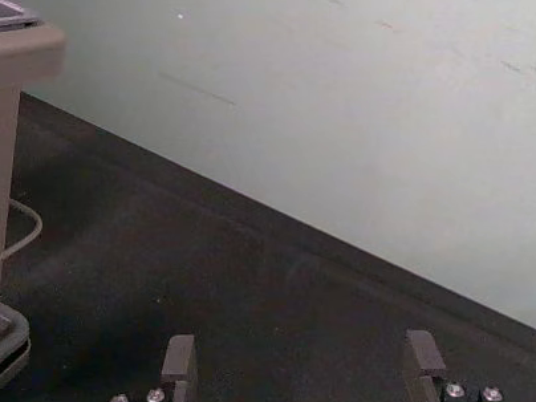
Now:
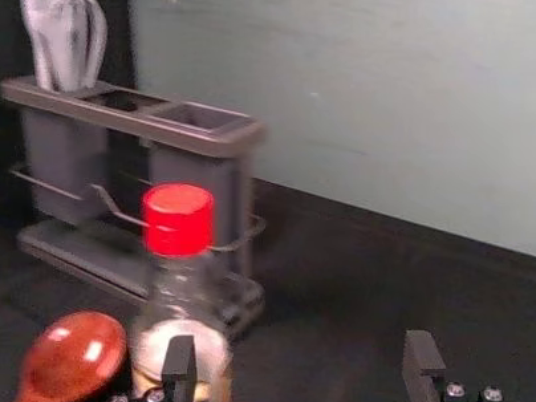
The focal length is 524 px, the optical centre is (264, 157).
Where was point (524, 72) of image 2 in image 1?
[436, 42]
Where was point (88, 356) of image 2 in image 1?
out of view
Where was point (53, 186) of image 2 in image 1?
out of view
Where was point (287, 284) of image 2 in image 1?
[87, 313]
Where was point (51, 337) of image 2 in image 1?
out of view
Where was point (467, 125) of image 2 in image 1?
[358, 92]
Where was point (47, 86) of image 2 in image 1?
out of view
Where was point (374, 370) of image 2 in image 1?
out of view
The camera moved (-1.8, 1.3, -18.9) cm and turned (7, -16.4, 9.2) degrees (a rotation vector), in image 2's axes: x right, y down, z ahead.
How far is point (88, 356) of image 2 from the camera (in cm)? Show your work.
Same point in image 1: out of view, so can't triangulate
Estimated depth ~ 35.3 cm
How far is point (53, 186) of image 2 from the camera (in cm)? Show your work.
Same point in image 1: out of view, so can't triangulate
Estimated depth ~ 45.4 cm
